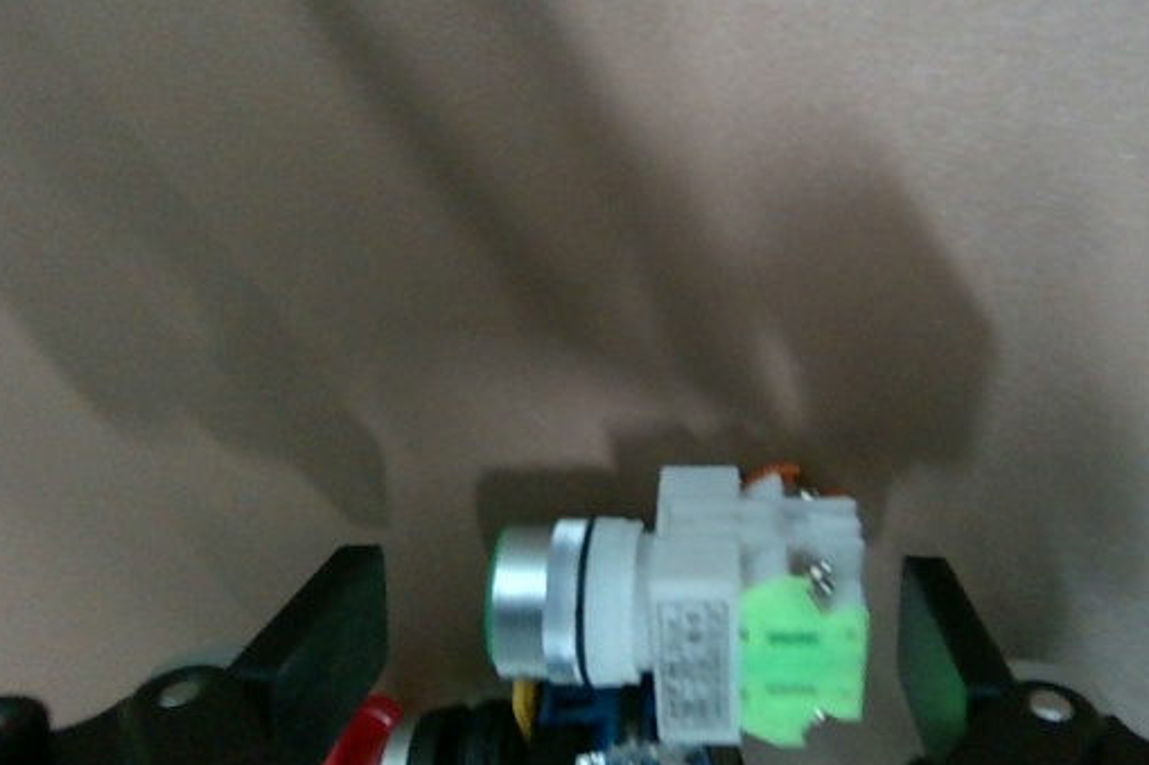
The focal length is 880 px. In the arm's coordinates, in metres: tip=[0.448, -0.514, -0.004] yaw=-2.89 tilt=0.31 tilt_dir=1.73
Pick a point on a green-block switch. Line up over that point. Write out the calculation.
Green-block switch: pixel (680, 632)
Going straight down, the gripper lands at: (645, 606)
Error right in the picture ≈ 0.008 m
Error up in the picture ≈ 0.016 m (measured parallel to the ground, though from here the point appears below the landing spot)
Picture right, in the arm's axes = (cos(yaw), sin(yaw)) = (cos(-2.89), sin(-2.89)) = (-0.969, -0.249)
Picture up, in the arm's axes = (-sin(yaw), cos(yaw)) = (0.249, -0.969)
Move = error right · picture right + error up · picture up = 0.008 · (-0.969, -0.249) + 0.016 · (0.249, -0.969) = (-0.004, -0.017) m
New position = tip + move = (0.448, -0.514) + (-0.004, -0.017) = (0.444, -0.531) m
Length of the move = √((-0.004)² + (-0.017)²) = 0.017 m
Already lined up (within 0.02 m)? 0.017 < 0.02, so yes
